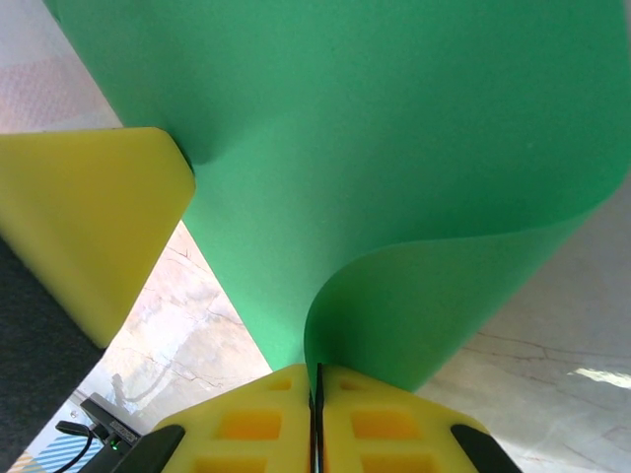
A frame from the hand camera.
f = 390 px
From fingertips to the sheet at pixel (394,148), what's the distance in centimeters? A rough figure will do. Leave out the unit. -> 6
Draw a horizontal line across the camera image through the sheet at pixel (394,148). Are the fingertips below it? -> yes
